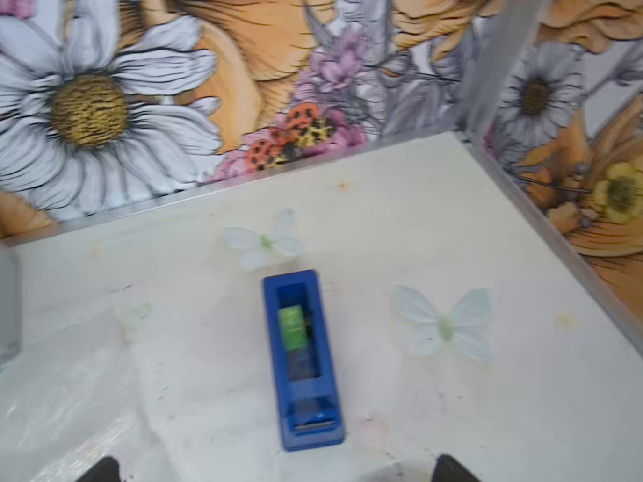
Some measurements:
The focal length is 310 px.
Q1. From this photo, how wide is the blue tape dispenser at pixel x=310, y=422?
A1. About 5.3 centimetres, judging by the image.

